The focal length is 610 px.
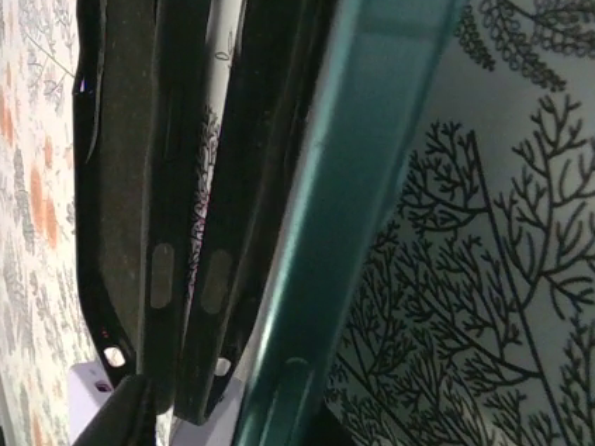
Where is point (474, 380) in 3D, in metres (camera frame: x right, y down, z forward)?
(0.022, 0.020, 0.083)

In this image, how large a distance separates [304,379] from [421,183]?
34 millimetres

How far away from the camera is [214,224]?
0.127 meters

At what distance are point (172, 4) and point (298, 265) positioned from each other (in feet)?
0.281

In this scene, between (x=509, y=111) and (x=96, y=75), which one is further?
(x=96, y=75)

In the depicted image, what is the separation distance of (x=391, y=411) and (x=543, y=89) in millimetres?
53

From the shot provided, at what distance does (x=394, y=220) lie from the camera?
0.302 ft

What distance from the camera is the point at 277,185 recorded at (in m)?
0.110

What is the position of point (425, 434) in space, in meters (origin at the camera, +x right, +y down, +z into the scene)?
(0.018, 0.030, 0.092)

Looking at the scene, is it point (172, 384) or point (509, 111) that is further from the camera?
point (172, 384)

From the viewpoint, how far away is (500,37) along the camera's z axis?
0.242 feet

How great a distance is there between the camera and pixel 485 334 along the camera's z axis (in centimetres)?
8.1

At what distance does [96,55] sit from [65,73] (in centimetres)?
8.1

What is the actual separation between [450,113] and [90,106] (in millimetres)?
146

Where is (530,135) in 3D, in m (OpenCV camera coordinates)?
(0.026, -0.010, 0.072)

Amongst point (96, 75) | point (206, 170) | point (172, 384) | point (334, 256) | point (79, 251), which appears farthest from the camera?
point (79, 251)

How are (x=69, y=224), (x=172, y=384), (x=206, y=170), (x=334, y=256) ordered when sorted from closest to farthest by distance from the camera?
(x=334, y=256), (x=206, y=170), (x=172, y=384), (x=69, y=224)

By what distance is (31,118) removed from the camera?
33.5 centimetres

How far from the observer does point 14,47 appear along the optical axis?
14.40 inches

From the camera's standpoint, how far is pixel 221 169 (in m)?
0.121

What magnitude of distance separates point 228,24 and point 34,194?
0.269m

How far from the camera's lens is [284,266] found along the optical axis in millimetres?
62

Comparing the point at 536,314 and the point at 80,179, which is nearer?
the point at 536,314
